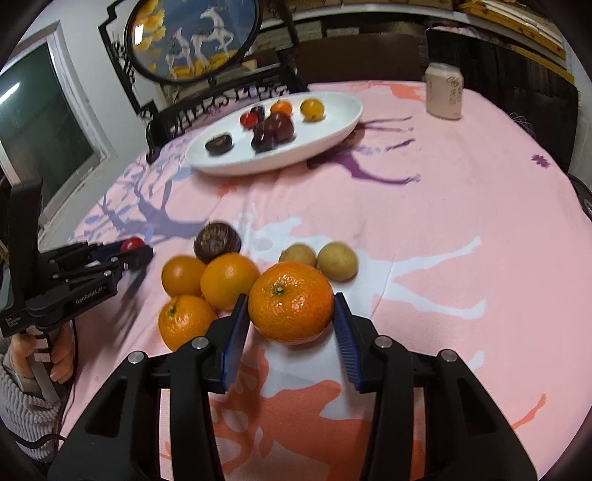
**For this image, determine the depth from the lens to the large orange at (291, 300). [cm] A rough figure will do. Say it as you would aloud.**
Ten centimetres.

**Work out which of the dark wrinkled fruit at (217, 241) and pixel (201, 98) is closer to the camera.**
The dark wrinkled fruit at (217, 241).

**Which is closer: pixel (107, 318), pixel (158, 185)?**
Pixel (107, 318).

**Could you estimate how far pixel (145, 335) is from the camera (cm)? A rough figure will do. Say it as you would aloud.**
Fifteen centimetres.

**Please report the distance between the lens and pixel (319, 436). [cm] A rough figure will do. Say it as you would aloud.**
Eight centimetres.

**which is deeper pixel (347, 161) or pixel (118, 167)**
Pixel (118, 167).

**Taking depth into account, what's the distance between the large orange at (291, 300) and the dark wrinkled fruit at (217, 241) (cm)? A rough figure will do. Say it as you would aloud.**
Nine centimetres.

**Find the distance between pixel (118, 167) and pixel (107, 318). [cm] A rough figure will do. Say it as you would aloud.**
One hundred twenty-eight centimetres.

